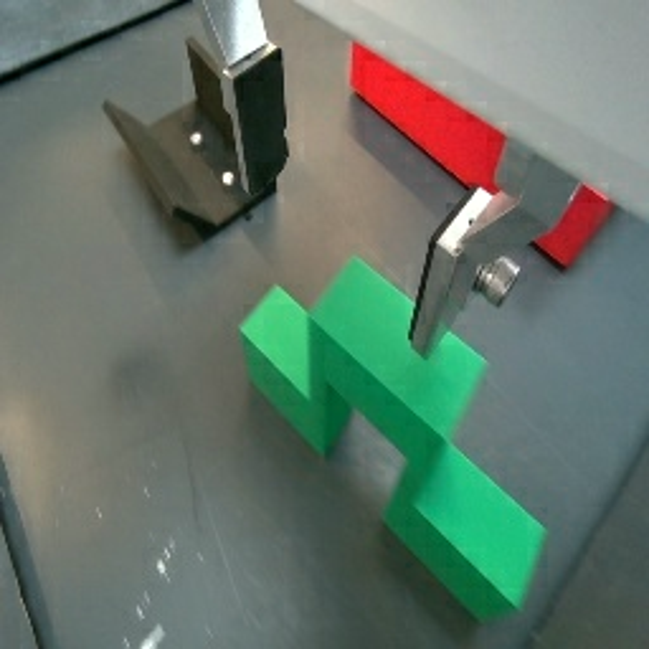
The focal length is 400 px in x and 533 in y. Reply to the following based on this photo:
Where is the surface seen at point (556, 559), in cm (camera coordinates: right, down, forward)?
(12.7, 9.4, 20.8)

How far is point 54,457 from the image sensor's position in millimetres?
231

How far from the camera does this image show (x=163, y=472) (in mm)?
227

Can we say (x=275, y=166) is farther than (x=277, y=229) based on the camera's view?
No

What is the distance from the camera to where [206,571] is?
205 mm

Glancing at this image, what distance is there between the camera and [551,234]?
28.4 centimetres

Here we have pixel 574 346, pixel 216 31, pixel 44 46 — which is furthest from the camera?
pixel 44 46

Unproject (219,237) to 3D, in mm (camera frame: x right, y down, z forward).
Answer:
(-75, -50, 304)

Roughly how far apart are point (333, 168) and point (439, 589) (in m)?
0.249

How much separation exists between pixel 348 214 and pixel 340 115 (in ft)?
0.321

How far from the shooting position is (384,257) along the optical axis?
29.7 centimetres

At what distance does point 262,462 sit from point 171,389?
2.77 inches

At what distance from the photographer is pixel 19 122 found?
14.43 inches

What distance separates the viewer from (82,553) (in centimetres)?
20.8

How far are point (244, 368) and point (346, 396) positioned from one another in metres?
0.107

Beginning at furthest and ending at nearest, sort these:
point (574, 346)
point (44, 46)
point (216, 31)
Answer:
point (44, 46), point (574, 346), point (216, 31)

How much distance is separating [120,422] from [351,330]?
0.546 feet

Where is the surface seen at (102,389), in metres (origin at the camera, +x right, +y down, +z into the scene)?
(-0.136, 0.031, 0.249)

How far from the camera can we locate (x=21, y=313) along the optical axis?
275mm

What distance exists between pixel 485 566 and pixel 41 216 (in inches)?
14.05

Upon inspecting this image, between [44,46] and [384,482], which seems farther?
[44,46]

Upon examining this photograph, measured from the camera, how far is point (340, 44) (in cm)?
42.4

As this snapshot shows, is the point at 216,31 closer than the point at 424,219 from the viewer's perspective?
Yes
